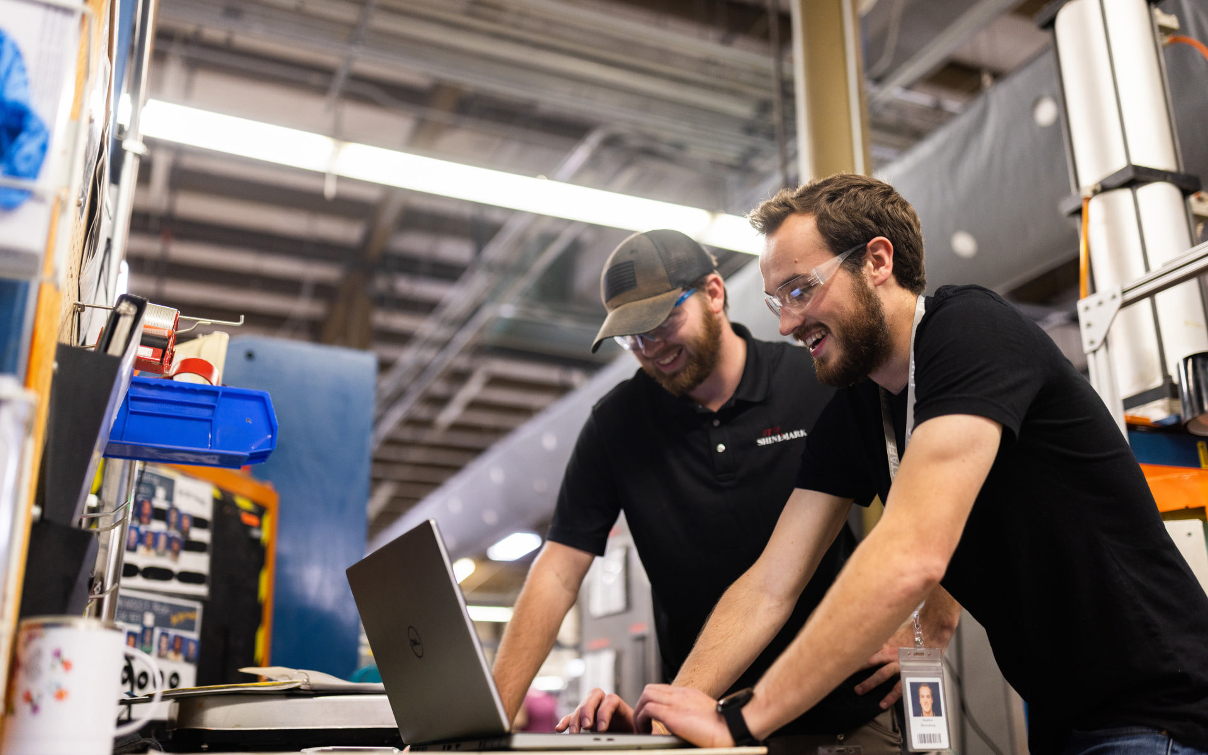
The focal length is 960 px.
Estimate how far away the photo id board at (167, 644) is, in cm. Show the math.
Opposite edges: (142, 591), (142, 695)
True size ≈ 27.6 cm
Size in the image = 695 − 591 = 104 px
Depth = focal length × true size / size in the image = 960 × 27.6 / 104 = 254.8 cm
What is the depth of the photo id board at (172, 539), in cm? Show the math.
Opposite edges: (177, 471), (161, 592)
True size ≈ 33.3 cm
Size in the image = √((177 − 161)² + (592 − 471)²) = 122 px
Depth = focal length × true size / size in the image = 960 × 33.3 / 122 = 262.0 cm
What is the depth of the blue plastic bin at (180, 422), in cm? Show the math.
Opposite edges: (116, 416), (277, 431)
True size ≈ 25.1 cm
Size in the image = √((277 − 116)² + (431 − 416)²) = 162 px
Depth = focal length × true size / size in the image = 960 × 25.1 / 162 = 148.7 cm
